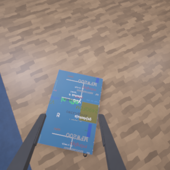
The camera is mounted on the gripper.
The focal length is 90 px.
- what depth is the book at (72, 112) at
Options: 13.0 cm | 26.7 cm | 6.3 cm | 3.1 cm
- 26.7 cm
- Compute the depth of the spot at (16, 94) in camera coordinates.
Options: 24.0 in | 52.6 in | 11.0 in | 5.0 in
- 11.0 in
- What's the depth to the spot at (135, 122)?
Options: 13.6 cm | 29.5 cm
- 29.5 cm
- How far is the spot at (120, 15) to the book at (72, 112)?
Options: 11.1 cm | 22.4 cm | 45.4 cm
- 45.4 cm
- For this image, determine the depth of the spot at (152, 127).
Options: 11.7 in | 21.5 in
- 11.7 in
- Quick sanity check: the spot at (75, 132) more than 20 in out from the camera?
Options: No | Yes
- No
